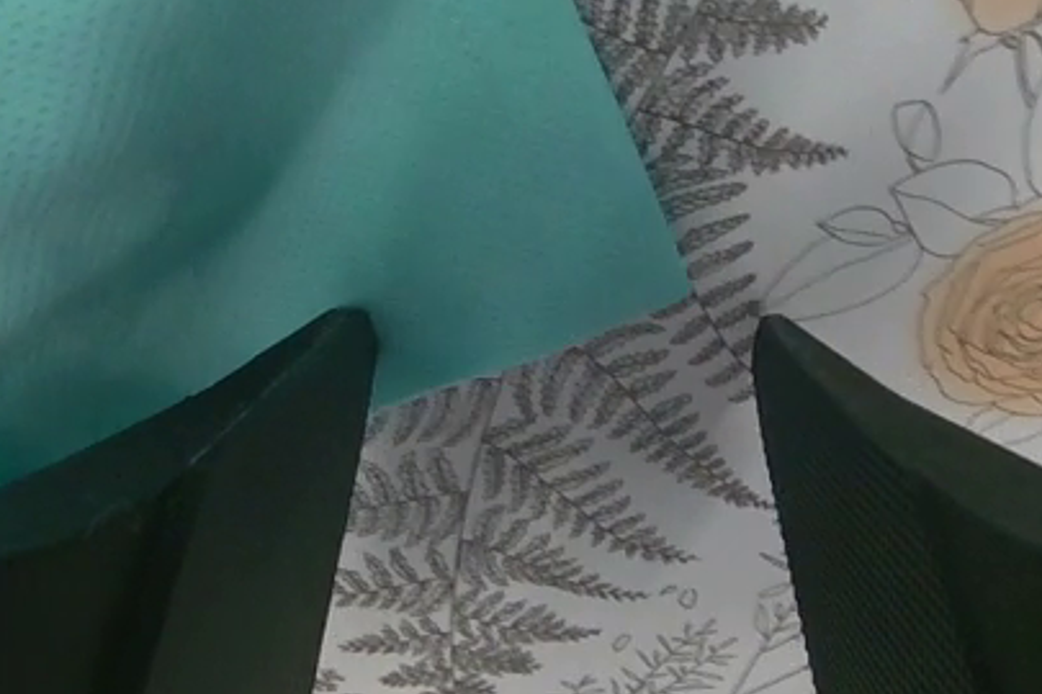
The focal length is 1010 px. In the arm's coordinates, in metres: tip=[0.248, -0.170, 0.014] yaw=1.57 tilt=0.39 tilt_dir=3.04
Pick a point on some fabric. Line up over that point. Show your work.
Fabric: at (176, 47)
Going straight down, the gripper lands at: (554, 331)
Offset right in the image ≈ -0.035 m
Offset up in the image ≈ 0.056 m
Image right, in the arm's axes = (cos(yaw), sin(yaw)) = (cos(1.57), sin(1.57)) = (0.001, 1.000)
Image up, in the arm's axes = (-sin(yaw), cos(yaw)) = (-1.000, 0.001)
Move = offset right × image right + offset up × image up = -0.035 × (0.001, 1.000) + 0.056 × (-1.000, 0.001) = (-0.056, -0.035) m
Goal = tip + move = (0.248, -0.170) + (-0.056, -0.035) = (0.192, -0.205) m
Distance to move = √((-0.056)² + (-0.035)²) = 0.066 m
Already lined up (within 0.02 m)? 0.066 ≥ 0.02, so no
